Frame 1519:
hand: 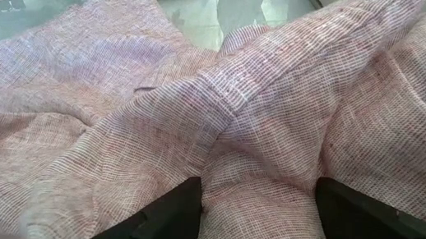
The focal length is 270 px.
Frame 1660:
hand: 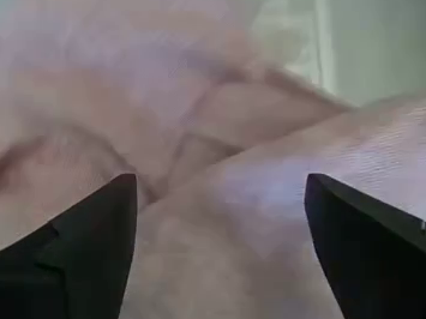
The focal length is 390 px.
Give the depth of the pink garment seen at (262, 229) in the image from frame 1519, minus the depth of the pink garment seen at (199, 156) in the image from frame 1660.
-13 cm
